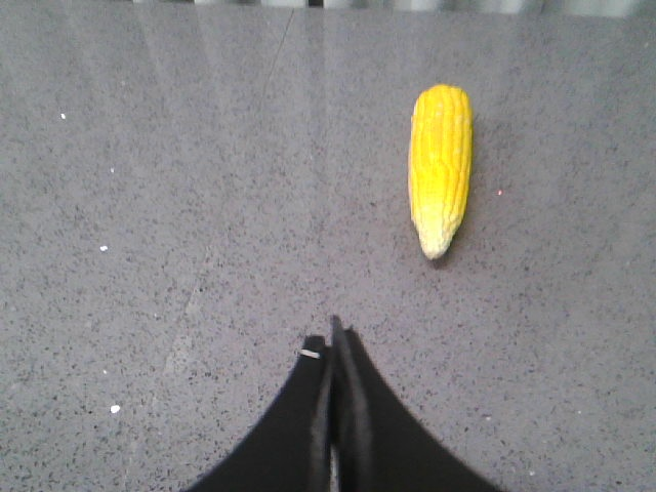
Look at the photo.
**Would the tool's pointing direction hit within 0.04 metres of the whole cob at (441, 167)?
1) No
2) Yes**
1

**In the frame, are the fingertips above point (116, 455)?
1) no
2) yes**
2

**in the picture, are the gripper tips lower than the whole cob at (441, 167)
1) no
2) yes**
2

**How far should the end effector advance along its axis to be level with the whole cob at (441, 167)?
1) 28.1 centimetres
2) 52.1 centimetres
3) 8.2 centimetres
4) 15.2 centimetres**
1

